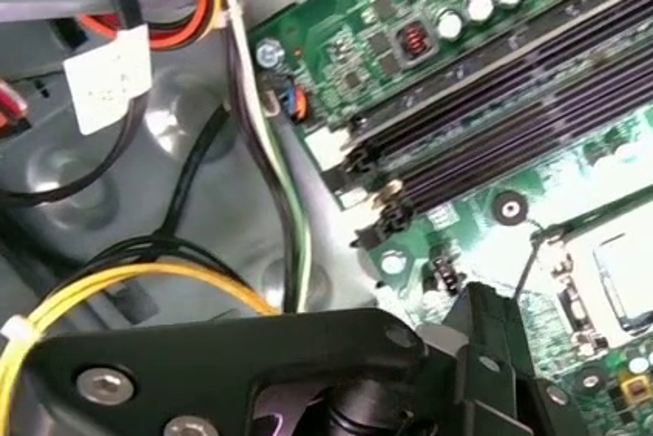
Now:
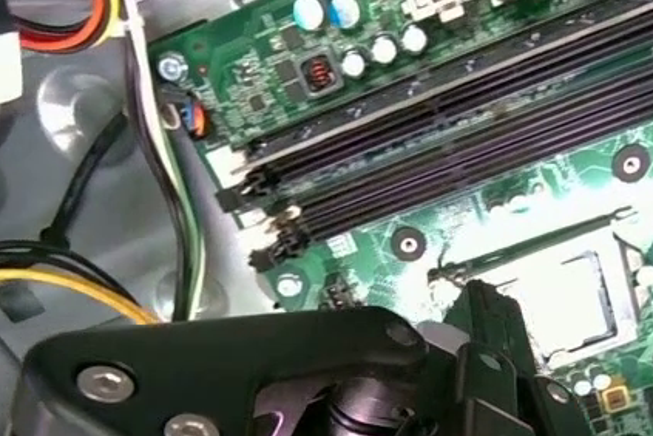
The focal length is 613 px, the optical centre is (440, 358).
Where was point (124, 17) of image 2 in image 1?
[225, 7]
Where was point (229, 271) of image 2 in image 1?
[330, 254]
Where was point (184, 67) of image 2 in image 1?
[280, 52]
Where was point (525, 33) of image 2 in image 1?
out of view
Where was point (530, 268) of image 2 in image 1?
[637, 221]
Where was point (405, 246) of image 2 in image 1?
[506, 211]
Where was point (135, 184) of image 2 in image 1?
[240, 175]
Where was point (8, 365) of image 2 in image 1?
hidden
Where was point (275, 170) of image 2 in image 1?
[375, 145]
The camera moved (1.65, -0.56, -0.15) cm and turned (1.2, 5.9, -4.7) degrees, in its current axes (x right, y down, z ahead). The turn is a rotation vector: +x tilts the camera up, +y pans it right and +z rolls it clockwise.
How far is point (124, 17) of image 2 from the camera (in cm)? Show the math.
Match in image 1: (225, 7)
Lens distortion: small
Without the rotation = (225, 7) rotated by (-1.2, -5.9, 4.7) degrees = (185, -9)
Parallax in x = 185 - 124 = 61 px
Pixels from centre = 185 - 440 = -255 px
Depth = (focal length × move right - pixels from centre × move ahead) / parallax = (613 × 1.65 - (-255) × (-0.15)) / 61 = (1011.45 - 38.25) / 61 = 973.2 / 61 = 16.0 cm
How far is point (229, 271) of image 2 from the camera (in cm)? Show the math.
Match in image 1: (330, 254)
Lens distortion: small
Without the rotation = (330, 254) rotated by (-1.2, -5.9, 4.7) degrees = (273, 253)
Parallax in x = 273 - 229 = 44 px
Pixels from centre = 273 - 440 = -167 px
Depth = (focal length × move right - pixels from centre × move ahead) / parallax = (613 × 1.65 - (-167) × (-0.15)) / 44 = (1011.45 - 25.05) / 44 = 986.4 / 44 = 22.4 cm
